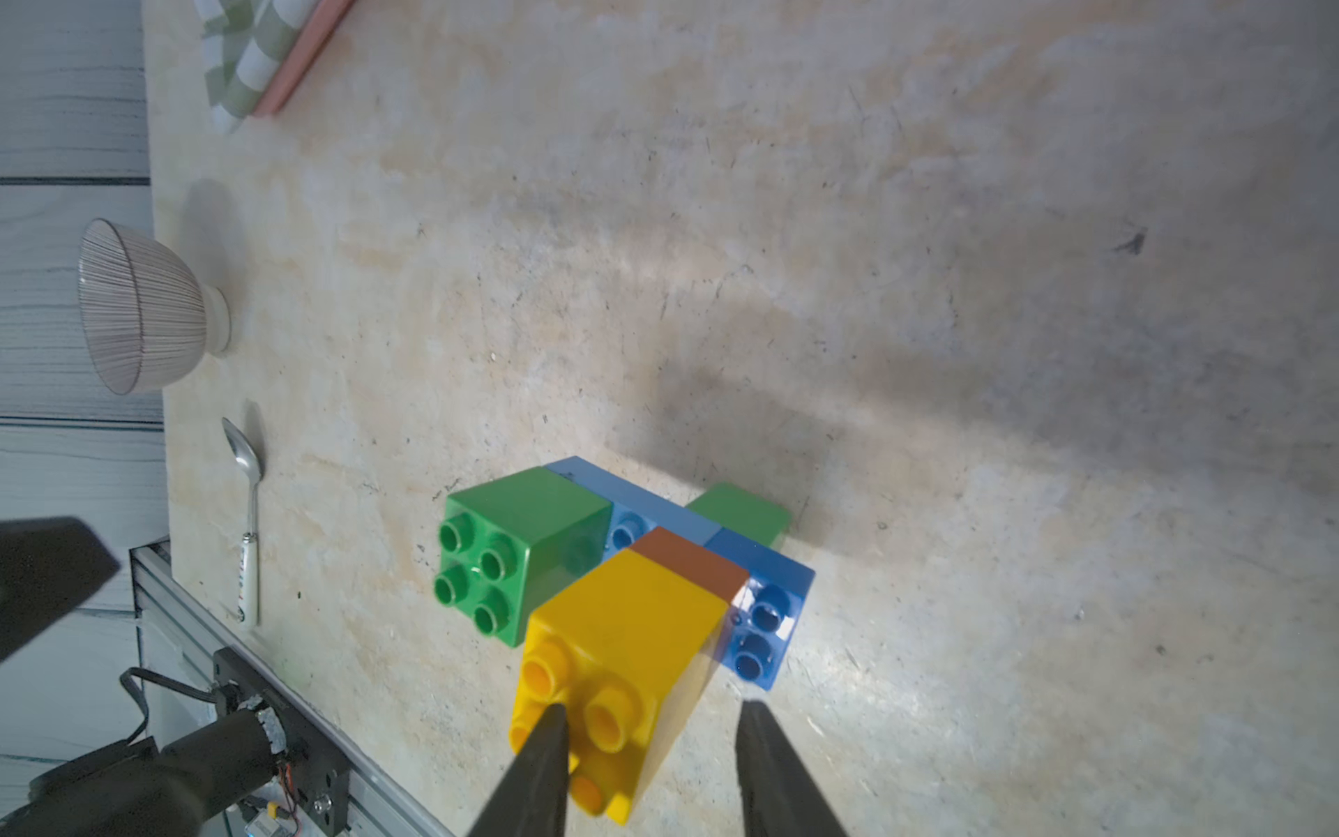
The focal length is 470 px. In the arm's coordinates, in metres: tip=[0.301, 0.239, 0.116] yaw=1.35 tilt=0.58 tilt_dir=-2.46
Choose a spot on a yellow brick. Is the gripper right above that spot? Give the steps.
Yellow brick: pixel (623, 616)
Going straight down, the gripper lands at: (664, 712)
Gap right in the image ≈ -0.008 m
Gap up in the image ≈ 0.018 m
Image right, in the arm's axes = (cos(yaw), sin(yaw)) = (cos(1.35), sin(1.35)) = (0.219, 0.976)
Image up, in the arm's axes = (-sin(yaw), cos(yaw)) = (-0.976, 0.219)
Move = gap right · image right + gap up · image up = -0.008 · (0.219, 0.976) + 0.018 · (-0.976, 0.219) = (-0.019, -0.004) m
Target = tip + move = (0.301, 0.239) + (-0.019, -0.004) = (0.282, 0.235) m
Length of the move = √((-0.019)² + (-0.004)²) = 0.019 m
Lined up (within 0.02 m)? 0.019 < 0.02, so yes
